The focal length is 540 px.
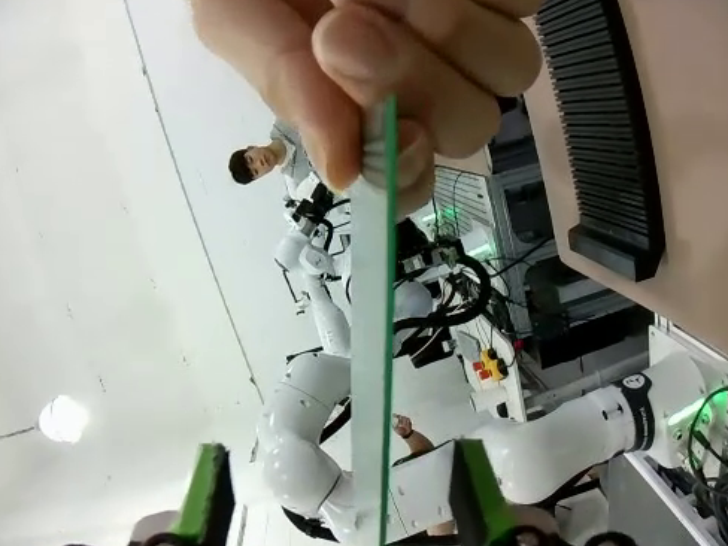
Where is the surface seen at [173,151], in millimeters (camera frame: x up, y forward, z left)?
(1168, 4754, 1766)

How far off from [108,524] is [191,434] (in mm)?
1480

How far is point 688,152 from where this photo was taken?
0.472m

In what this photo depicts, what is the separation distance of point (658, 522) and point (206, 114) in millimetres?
4754

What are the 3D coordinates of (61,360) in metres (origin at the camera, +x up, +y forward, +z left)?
(-0.899, 5.079, 3.237)

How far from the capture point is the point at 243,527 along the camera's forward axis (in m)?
3.743

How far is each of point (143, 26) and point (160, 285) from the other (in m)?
2.561

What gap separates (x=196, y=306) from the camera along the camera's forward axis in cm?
527.7

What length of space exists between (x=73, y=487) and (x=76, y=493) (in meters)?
0.150

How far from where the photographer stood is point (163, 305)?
5.185 metres

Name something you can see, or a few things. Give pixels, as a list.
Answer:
- circuit board (376, 393)

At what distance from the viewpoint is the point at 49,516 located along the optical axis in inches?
170.27

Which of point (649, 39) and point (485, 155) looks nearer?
point (649, 39)

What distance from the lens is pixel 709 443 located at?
692 mm

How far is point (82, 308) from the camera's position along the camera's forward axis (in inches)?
195.90

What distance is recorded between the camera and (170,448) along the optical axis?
17.002ft

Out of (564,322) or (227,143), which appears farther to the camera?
(227,143)

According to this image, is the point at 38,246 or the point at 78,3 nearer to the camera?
the point at 78,3
